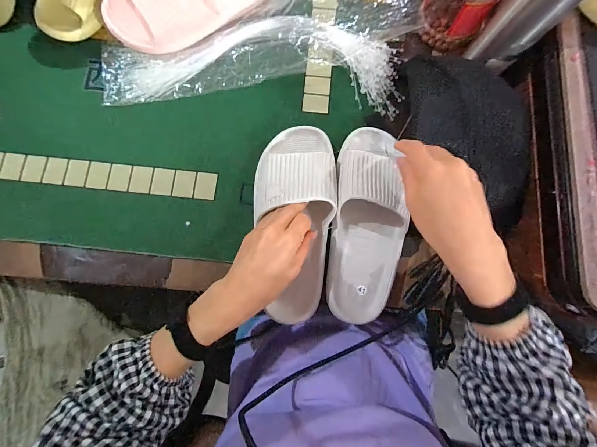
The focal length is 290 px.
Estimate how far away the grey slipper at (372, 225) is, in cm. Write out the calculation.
Opposite edges: (378, 128), (361, 324)
Physical size across the view ≈ 25.6 cm
Size in pixels = sqrt((378 - 361)^2 + (324 - 128)^2) = 197 px
Depth = focal length * physical size / size in pixels = 290 * 25.6 / 197 = 37.7 cm
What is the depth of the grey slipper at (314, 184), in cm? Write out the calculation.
Opposite edges: (296, 125), (296, 323)
Physical size across the view ≈ 25.7 cm
Size in pixels = 323 - 125 = 198 px
Depth = focal length * physical size / size in pixels = 290 * 25.7 / 198 = 37.6 cm
